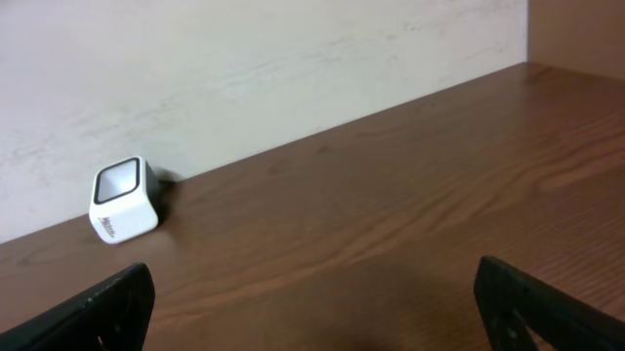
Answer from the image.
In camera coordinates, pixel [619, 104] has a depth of 408 millimeters.
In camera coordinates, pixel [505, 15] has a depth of 562 millimeters.
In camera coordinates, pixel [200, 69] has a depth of 523 millimeters.
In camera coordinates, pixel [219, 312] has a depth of 314 millimeters.
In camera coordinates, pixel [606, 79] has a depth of 470 millimeters.
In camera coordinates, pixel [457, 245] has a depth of 297 millimeters.
